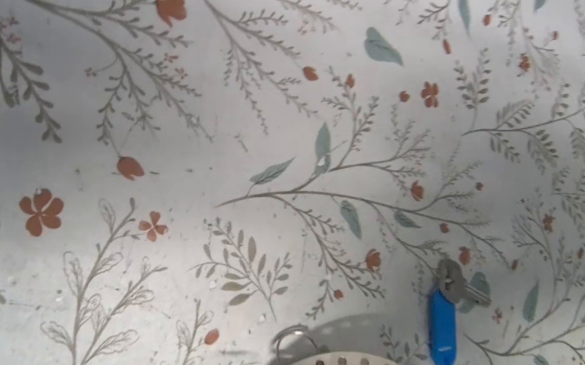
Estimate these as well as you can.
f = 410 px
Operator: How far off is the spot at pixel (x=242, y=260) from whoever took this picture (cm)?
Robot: The depth is 20.0 cm.
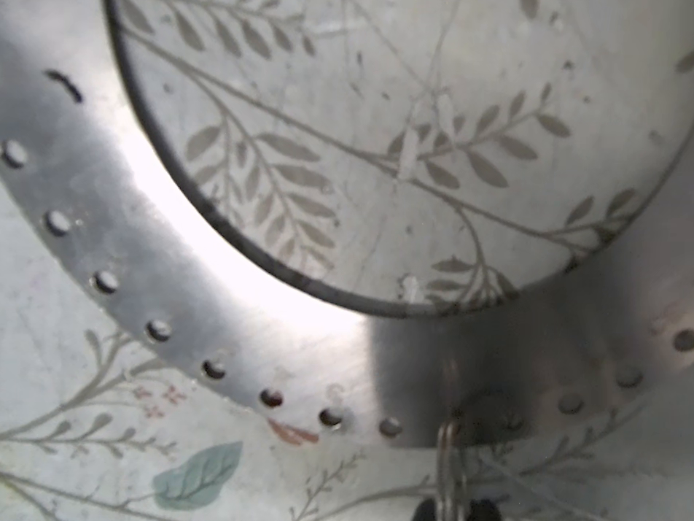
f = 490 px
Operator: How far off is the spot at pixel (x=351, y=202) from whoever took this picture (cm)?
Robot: The depth is 8.3 cm.
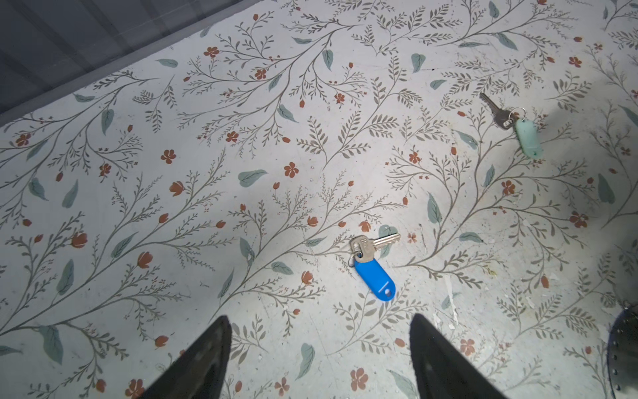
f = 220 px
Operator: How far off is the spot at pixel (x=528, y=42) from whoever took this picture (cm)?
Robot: The depth is 30.6 cm.
